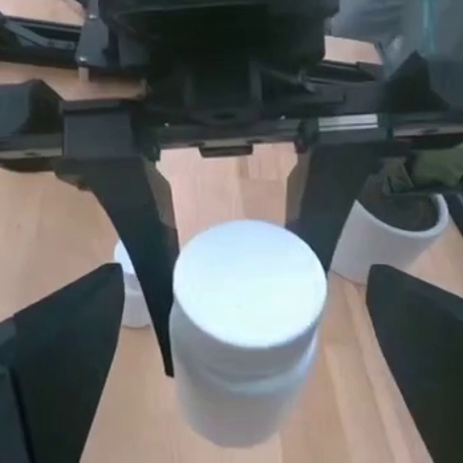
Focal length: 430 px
**Is the white cap at pixel 250,275 more than 0.07 m in width? True or false?**
False.

